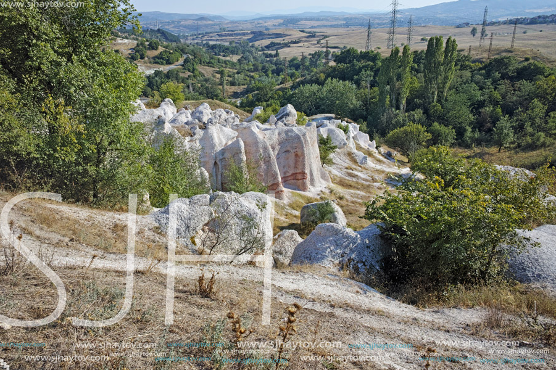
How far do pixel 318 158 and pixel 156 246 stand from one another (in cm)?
2488

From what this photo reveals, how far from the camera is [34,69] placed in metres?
12.7

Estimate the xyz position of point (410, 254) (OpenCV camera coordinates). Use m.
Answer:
(4.74, 2.51, 12.04)

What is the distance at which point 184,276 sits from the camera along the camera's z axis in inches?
315

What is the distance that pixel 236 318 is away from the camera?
16.2ft

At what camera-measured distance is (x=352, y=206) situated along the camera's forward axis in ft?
102

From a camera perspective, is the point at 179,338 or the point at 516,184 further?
the point at 516,184

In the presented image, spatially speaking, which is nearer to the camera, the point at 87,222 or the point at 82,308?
the point at 82,308

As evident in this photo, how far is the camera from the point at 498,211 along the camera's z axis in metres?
10.5

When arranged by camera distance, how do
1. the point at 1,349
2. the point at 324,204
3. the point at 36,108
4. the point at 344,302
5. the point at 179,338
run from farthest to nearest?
1. the point at 324,204
2. the point at 36,108
3. the point at 344,302
4. the point at 179,338
5. the point at 1,349

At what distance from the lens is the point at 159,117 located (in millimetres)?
25965

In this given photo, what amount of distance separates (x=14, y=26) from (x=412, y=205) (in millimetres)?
15920

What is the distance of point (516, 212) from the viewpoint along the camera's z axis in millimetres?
10382

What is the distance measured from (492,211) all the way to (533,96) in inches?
2410

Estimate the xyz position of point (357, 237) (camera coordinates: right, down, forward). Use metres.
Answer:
(3.15, 2.09, 13.25)

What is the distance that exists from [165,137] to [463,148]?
1985 inches

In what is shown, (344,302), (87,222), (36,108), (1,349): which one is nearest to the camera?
(1,349)

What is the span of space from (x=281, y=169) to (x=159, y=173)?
15.2 m

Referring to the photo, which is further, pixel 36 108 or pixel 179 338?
pixel 36 108

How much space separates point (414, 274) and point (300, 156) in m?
20.3

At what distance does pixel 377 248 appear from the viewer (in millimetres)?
12999

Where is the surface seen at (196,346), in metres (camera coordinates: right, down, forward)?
(-1.15, 2.28, 4.72)

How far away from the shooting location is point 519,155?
43985 millimetres
